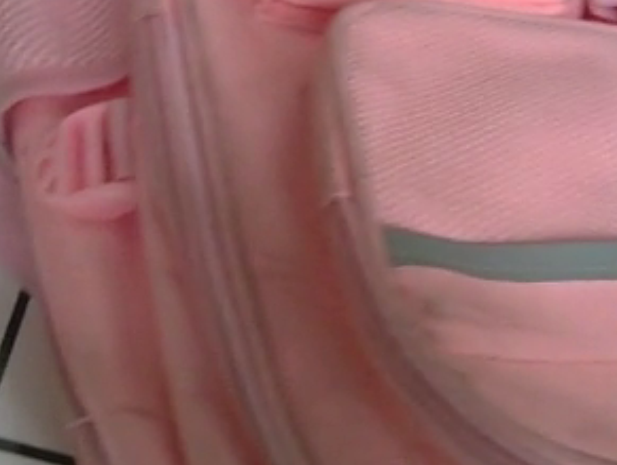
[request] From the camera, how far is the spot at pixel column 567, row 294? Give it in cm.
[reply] 17.2cm.
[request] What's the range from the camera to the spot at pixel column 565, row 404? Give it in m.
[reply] 0.156m.
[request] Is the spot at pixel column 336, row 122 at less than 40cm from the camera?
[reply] Yes.
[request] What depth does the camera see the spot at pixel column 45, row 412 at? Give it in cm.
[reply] 25.1cm.
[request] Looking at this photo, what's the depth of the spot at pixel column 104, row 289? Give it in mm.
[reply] 223mm.
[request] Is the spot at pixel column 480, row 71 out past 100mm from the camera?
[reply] Yes.
